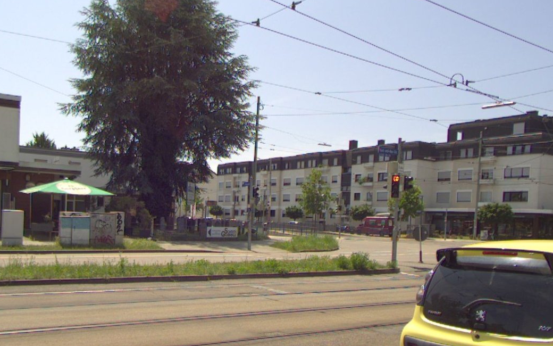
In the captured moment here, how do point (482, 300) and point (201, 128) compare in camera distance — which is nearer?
point (482, 300)

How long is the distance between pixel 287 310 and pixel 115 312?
9.41 ft

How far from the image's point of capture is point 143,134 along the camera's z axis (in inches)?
1442

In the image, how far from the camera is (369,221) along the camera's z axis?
230 feet

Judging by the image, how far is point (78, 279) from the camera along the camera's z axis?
33.7 feet

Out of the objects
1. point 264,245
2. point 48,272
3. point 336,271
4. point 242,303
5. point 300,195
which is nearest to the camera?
point 242,303

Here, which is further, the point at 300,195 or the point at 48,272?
the point at 300,195

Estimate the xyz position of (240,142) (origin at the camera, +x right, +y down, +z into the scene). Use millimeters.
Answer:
(-2887, -2203, 40492)

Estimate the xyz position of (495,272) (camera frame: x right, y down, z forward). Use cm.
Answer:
(200, 90, 518)

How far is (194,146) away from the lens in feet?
119

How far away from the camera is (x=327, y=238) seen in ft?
110

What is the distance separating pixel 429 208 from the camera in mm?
76382

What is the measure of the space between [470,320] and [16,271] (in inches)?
337

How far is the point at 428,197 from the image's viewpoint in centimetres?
7842

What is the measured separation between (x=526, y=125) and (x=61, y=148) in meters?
57.1

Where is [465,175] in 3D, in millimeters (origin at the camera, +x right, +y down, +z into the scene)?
(24391, 533, 74192)

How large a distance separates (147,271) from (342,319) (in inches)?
206

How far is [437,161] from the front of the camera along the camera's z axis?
77.9 m

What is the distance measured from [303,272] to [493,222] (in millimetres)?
58035

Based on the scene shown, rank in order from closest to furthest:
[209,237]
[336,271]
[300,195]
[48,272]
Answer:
[48,272] → [336,271] → [209,237] → [300,195]

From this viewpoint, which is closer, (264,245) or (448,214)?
(264,245)

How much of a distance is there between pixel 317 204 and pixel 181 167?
4091 centimetres

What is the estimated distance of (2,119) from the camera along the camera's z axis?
25.1 meters
